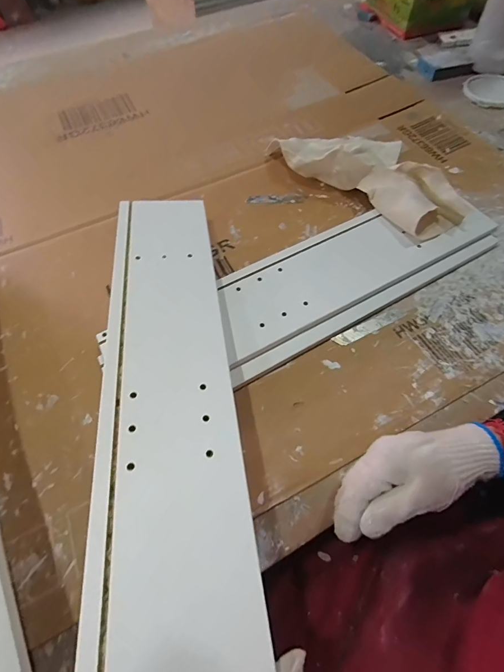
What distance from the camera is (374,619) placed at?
33.9 centimetres

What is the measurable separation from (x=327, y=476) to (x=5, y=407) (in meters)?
0.38

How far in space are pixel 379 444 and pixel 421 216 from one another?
0.31m

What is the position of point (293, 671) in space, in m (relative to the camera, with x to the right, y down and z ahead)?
(0.027, 0.215, 0.240)

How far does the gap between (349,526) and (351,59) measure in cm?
92.2

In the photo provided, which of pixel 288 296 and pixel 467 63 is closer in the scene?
pixel 288 296

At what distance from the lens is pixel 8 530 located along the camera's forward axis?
36.7 cm

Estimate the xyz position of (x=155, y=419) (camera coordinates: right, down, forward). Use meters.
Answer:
(-0.086, 0.074, 0.322)

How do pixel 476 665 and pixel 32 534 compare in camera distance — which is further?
pixel 32 534

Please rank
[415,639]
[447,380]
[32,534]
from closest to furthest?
[415,639], [32,534], [447,380]

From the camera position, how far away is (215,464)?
305mm

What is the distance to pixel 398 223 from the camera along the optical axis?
1.598 ft

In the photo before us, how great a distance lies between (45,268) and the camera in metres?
0.53

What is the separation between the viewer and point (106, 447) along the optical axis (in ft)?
1.01

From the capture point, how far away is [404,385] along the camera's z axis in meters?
0.41

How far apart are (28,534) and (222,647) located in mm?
232

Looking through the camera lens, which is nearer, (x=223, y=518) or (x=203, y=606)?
(x=203, y=606)

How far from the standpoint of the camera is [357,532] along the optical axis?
30.9 cm

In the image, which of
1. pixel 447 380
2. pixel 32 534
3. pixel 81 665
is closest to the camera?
pixel 81 665

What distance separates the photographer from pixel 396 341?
1.432 ft

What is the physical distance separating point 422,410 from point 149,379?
0.30 meters

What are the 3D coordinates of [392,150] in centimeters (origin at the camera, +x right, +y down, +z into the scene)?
(25.6, -33.8, 60.9)

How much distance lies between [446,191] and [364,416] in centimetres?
33.7
